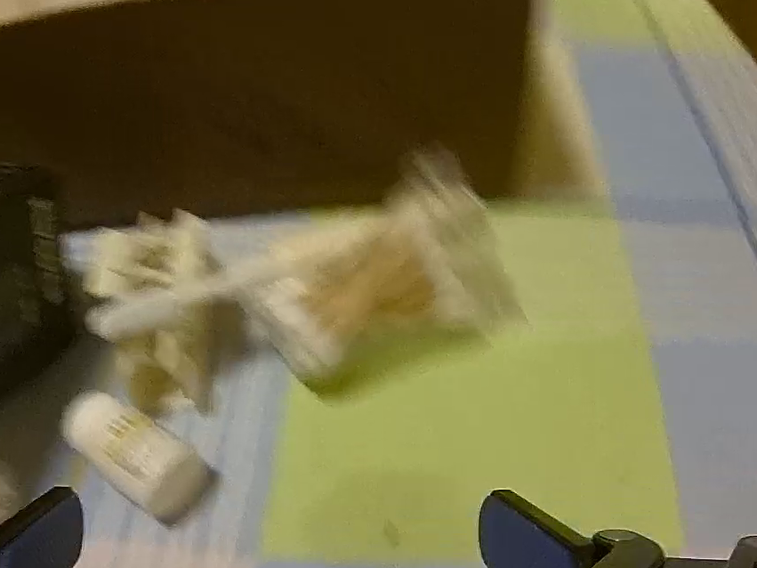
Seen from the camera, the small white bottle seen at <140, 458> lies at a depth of 22.0 centimetres.
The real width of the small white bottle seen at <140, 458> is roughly 2.7 centimetres.
